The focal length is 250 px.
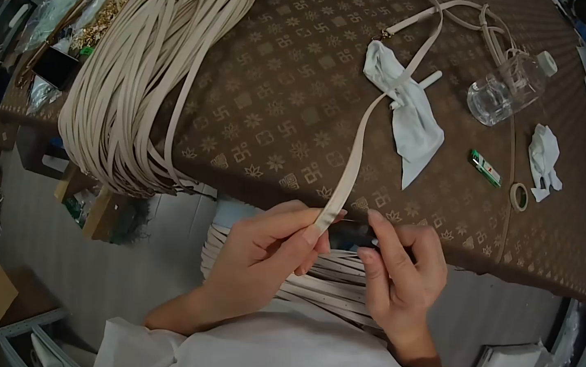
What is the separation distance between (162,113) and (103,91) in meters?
0.108

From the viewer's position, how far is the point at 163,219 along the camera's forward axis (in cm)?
103.2

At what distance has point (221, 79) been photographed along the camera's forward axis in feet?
1.103

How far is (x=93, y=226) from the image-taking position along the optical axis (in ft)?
2.921

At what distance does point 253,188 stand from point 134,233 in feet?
3.450

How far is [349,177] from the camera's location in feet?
0.632

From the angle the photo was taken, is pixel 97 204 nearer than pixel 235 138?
No

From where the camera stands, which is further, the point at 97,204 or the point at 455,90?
the point at 97,204

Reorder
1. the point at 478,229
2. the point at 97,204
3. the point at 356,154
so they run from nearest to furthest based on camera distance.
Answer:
the point at 356,154 < the point at 478,229 < the point at 97,204

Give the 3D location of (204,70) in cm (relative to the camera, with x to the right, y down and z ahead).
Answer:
(-13.1, -17.5, 33.9)

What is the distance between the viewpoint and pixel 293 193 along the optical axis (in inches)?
12.40

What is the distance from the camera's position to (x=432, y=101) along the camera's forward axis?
328 millimetres

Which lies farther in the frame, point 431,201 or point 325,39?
point 325,39

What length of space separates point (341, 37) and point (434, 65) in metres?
0.161

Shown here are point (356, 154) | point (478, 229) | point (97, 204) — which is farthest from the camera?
point (97, 204)

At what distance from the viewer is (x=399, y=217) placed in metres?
0.303

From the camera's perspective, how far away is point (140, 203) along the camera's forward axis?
1.015 m

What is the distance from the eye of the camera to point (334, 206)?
0.188 meters

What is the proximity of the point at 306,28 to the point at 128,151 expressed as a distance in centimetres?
33.1

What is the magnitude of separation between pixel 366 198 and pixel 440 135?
14.3cm

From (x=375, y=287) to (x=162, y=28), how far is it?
42.1cm

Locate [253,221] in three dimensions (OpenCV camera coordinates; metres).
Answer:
(-0.029, 0.027, 0.179)

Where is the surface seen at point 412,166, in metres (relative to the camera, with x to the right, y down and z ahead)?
(0.159, -0.025, 0.307)
